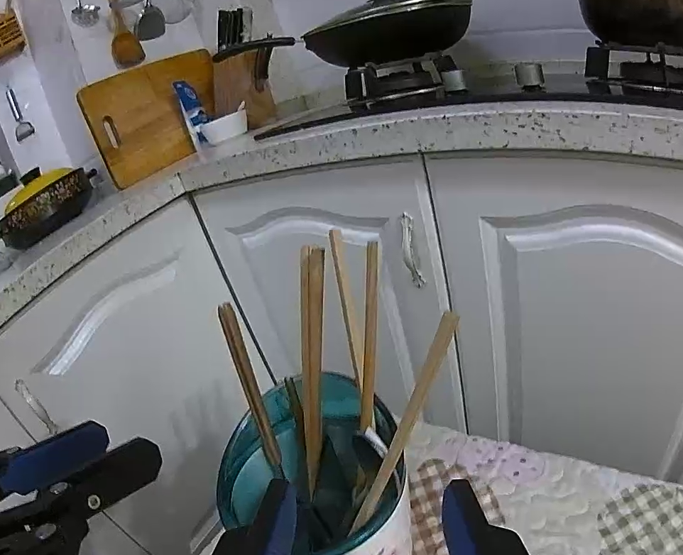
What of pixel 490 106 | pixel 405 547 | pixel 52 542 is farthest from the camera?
pixel 490 106

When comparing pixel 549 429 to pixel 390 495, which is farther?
pixel 549 429

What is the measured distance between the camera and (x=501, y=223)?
0.49 meters

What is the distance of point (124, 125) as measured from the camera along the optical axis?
0.90 metres

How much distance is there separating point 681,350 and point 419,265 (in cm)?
36.2

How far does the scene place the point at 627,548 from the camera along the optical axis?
222 millimetres

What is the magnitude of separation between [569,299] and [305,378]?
14.36 inches

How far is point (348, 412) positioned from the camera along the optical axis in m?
0.28

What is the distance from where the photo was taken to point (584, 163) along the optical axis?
0.39 m

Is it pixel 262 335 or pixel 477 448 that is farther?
pixel 262 335

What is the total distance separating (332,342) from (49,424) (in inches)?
19.95

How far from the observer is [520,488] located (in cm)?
30.3

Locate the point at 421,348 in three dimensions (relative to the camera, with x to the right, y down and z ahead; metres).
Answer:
(0.124, 0.109, 0.664)

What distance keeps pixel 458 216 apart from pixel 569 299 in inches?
6.64

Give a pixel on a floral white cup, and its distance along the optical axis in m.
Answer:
[367, 553], 0.198 m

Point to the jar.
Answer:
(255, 482)

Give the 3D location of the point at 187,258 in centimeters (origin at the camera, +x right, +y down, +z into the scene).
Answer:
(-27.8, -4.3, 76.7)

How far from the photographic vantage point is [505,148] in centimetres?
43.4

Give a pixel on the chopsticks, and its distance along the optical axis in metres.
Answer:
(316, 368), 0.273 metres

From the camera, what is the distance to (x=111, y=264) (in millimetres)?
639
